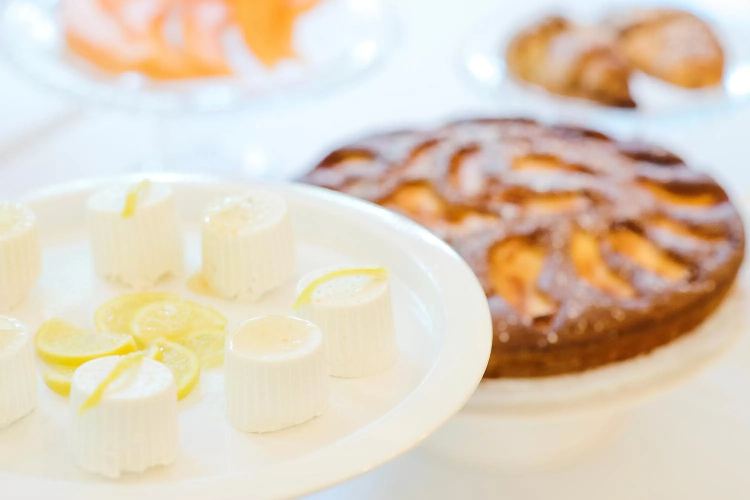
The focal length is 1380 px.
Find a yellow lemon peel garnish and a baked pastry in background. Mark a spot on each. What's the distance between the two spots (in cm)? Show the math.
Yellow lemon peel garnish: pixel (335, 275), depth ≈ 64.2 cm
Baked pastry in background: pixel (559, 233), depth ≈ 83.9 cm
Offset across the image ≈ 13.2 cm
Depth offset = 83.9 − 64.2 = 19.7 cm
Straight-line distance = √(offset across the image² + depth offset²) = √(13.2² + 19.7²) = 23.7 cm
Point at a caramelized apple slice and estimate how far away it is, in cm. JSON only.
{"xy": [547, 201], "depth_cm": 87.2}
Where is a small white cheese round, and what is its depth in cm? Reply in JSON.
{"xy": [124, 417], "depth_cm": 56.9}
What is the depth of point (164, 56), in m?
0.990
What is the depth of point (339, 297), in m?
0.627
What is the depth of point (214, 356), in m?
0.625
